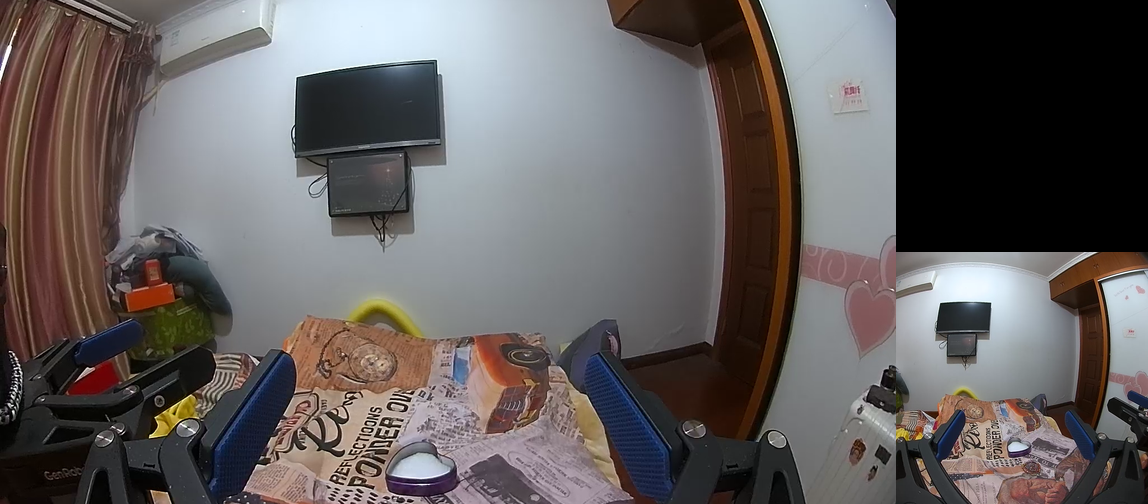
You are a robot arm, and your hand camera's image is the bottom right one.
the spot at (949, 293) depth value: 114 centimetres
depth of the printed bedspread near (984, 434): 51 centimetres
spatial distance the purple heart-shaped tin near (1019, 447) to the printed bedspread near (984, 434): 19 centimetres
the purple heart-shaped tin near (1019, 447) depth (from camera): 44 centimetres
